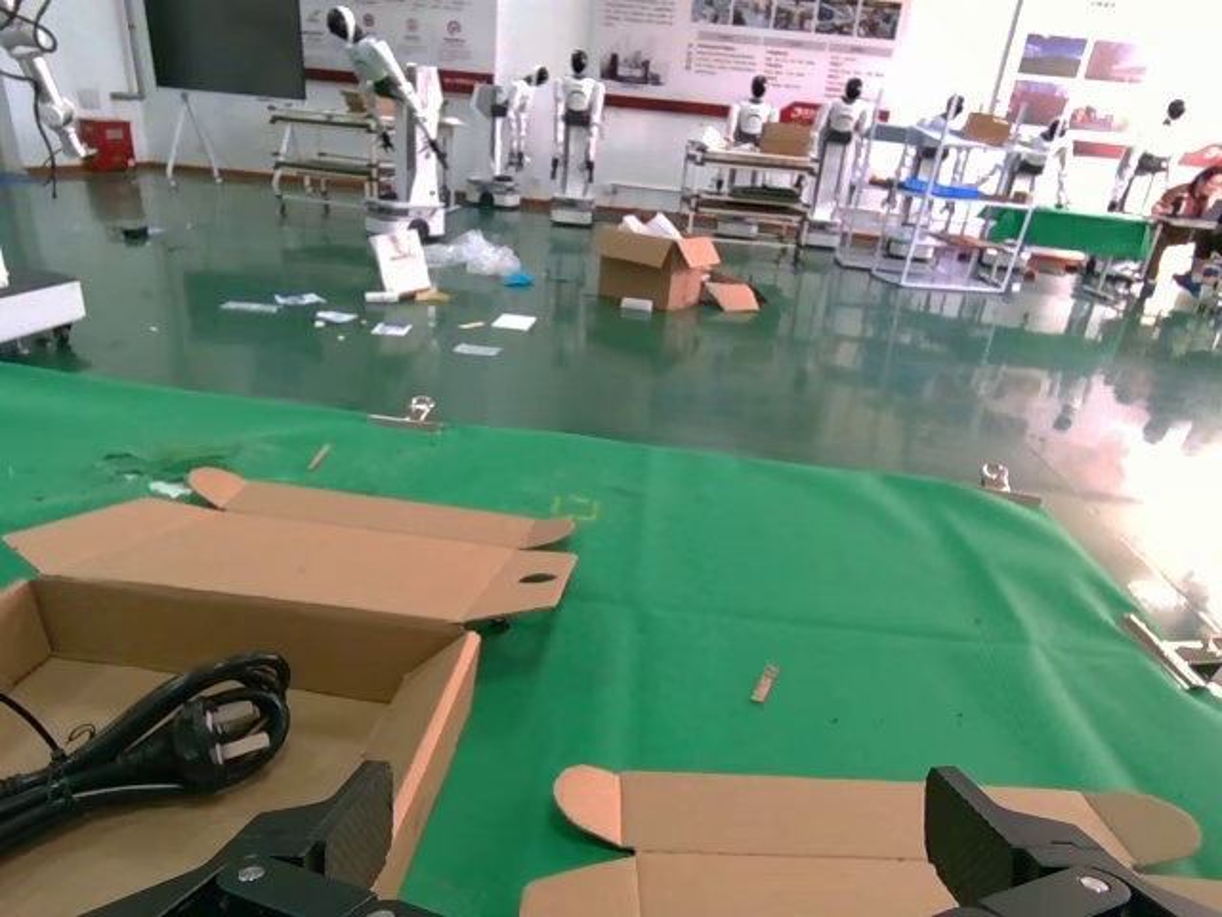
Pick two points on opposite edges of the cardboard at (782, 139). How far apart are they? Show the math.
Physical size ≈ 35.8 cm
Endpoints: (760, 139), (810, 139)
Size in pixels = 810 − 760 = 50 px
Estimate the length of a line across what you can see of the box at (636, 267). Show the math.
Physical size ≈ 58.4 cm
Endpoints: (600, 264), (702, 275)
Size in pixels = √((702 − 600)² + (275 − 264)²) = 103 px
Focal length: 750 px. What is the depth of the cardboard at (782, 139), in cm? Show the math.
Distance from the camera = focal length × physical size ÷ size in pixels = 750 × 35.8 ÷ 50 = 537.0 cm
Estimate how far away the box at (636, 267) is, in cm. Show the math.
Distance from the camera = focal length × physical size ÷ size in pixels = 750 × 58.4 ÷ 103 = 425.2 cm
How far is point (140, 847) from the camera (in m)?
0.315
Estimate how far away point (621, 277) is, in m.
4.241
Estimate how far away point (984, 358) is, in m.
4.048
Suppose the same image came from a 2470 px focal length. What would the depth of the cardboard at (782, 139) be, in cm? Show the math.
Distance from the camera = focal length × physical size ÷ size in pixels = 2470 × 35.8 ÷ 50 = 1768.5 cm
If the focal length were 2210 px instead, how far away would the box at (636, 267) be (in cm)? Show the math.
Distance from the camera = focal length × physical size ÷ size in pixels = 2210 × 58.4 ÷ 103 = 1253.0 cm
